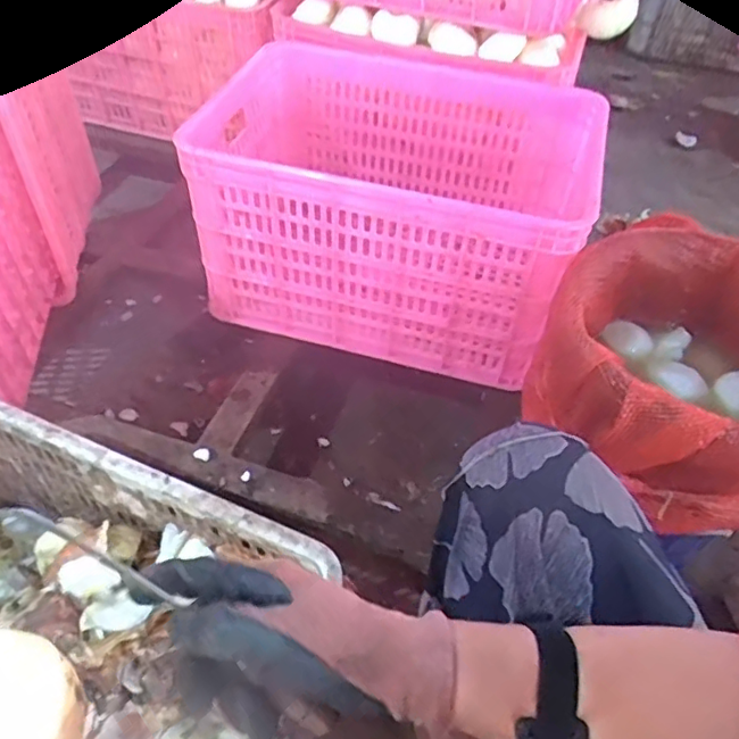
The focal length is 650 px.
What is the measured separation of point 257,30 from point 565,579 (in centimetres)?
101.0

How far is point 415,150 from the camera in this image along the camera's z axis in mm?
1056

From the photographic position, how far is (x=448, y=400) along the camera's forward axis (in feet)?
3.30

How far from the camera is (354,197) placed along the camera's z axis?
75.4cm

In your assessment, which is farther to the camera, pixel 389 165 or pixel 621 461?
pixel 389 165

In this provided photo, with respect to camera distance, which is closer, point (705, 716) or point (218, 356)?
point (705, 716)

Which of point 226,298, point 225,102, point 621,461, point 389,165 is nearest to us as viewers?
point 621,461

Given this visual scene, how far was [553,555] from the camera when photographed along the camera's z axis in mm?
404

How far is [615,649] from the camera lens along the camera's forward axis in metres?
0.34

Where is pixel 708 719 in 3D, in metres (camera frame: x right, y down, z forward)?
(0.161, 0.166, 0.311)

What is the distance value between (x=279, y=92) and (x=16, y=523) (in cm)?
72.1

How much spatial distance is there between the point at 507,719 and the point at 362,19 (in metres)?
1.00

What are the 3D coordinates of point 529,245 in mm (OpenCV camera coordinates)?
(179, -140, 735)

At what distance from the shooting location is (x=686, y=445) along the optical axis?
59.3cm

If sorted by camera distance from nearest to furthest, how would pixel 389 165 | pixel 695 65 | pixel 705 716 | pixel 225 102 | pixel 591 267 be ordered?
pixel 705 716 → pixel 591 267 → pixel 225 102 → pixel 389 165 → pixel 695 65

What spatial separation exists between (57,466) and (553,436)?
53.3 cm

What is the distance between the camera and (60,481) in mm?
733

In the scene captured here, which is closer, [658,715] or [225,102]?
[658,715]

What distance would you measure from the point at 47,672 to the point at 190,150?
637 mm

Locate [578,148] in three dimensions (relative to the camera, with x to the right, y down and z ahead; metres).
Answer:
(0.300, -0.317, 0.940)

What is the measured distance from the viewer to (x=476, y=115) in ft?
3.27

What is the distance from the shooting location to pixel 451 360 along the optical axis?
93.5cm

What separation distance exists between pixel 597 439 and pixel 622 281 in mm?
234
